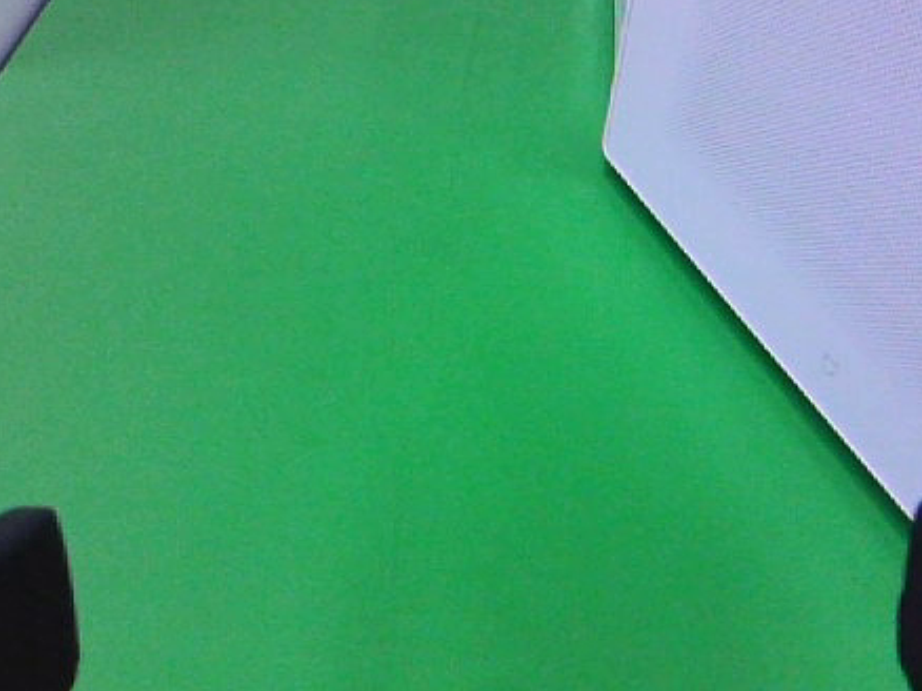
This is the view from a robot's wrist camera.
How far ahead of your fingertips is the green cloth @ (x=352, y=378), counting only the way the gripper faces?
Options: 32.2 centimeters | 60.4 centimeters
32.2 centimeters
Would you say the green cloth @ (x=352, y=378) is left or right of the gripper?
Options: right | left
left
